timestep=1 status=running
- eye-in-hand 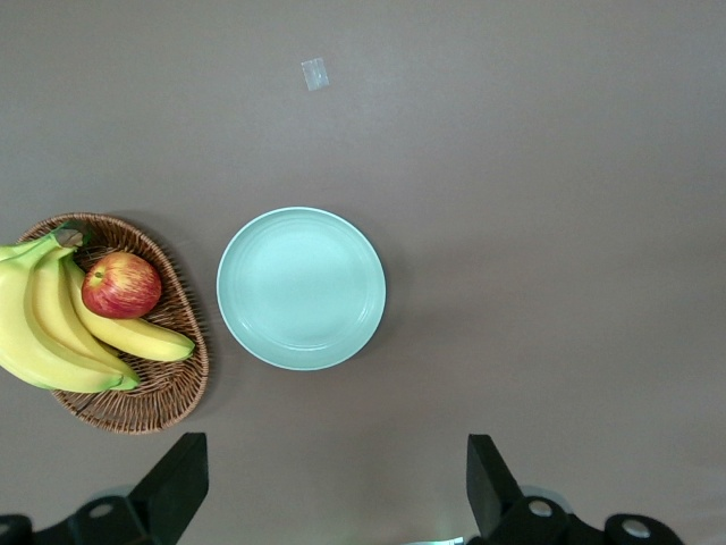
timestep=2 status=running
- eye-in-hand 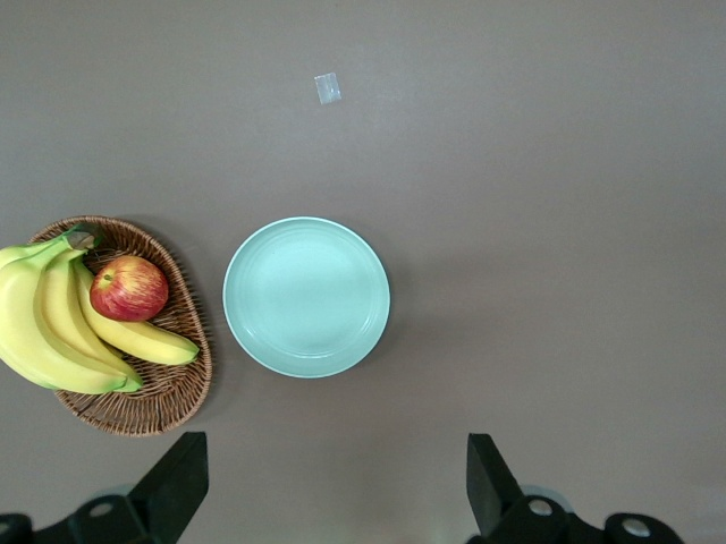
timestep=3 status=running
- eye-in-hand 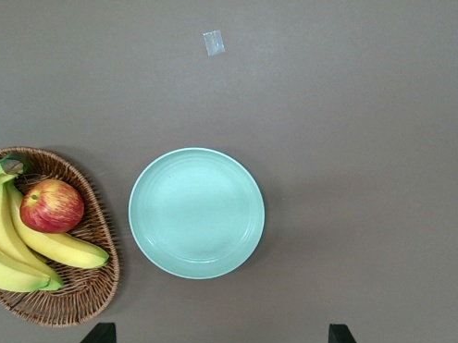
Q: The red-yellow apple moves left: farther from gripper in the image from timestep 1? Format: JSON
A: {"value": true}
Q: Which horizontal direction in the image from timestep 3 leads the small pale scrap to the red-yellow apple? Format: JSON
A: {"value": "left"}
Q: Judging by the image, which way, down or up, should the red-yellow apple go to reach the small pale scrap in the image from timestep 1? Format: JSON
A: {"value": "up"}
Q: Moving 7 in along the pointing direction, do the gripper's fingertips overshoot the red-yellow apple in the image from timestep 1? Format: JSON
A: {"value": false}
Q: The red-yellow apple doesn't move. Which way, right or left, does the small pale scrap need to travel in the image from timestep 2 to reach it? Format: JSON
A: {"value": "left"}
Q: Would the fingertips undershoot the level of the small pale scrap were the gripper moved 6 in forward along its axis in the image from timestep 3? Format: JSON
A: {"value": true}
